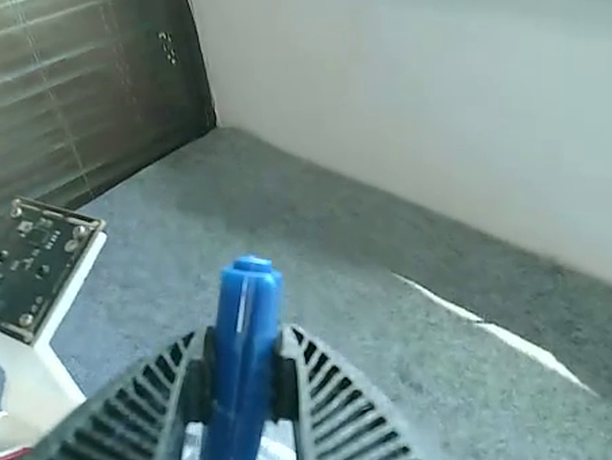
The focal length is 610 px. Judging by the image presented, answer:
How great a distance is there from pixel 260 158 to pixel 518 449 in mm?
431

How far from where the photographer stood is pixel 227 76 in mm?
733

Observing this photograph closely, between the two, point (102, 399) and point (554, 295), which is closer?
point (102, 399)

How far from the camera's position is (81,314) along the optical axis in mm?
556

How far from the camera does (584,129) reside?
1.513ft

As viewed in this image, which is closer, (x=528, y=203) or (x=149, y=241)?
(x=528, y=203)

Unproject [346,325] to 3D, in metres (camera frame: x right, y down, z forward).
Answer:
(0.034, 0.080, 0.515)

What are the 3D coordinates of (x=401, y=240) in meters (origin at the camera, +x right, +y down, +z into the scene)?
(0.092, 0.010, 0.589)

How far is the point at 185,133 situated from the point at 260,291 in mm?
705

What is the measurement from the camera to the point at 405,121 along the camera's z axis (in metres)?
0.58

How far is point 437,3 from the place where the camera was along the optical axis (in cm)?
48.1

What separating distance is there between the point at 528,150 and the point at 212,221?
0.32 metres

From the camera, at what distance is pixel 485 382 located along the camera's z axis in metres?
0.46

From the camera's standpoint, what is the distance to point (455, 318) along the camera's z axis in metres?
0.51

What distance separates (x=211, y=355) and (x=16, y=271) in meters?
0.09

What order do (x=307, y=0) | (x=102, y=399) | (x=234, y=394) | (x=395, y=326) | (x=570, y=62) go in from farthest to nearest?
(x=307, y=0)
(x=395, y=326)
(x=570, y=62)
(x=234, y=394)
(x=102, y=399)

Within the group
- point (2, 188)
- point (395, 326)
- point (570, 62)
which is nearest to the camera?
point (570, 62)

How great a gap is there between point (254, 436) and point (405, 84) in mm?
472

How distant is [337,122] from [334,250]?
145 mm

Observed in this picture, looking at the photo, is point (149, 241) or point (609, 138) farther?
point (149, 241)

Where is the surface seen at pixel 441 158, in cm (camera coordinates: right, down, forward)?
(12.5, -6.6, 57.4)

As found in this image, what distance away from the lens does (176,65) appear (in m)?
0.74

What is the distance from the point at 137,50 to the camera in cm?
70.1
